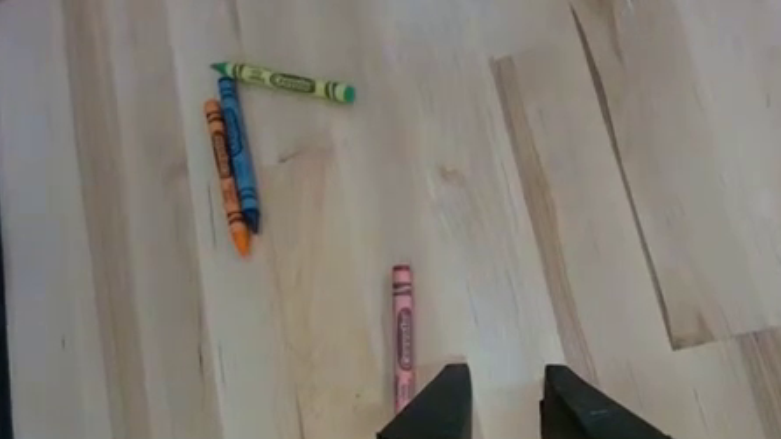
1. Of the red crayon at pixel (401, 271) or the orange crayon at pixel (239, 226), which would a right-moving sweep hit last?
the red crayon
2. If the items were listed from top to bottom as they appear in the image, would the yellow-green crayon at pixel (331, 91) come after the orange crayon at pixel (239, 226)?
no
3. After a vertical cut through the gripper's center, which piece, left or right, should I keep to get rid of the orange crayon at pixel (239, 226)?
right
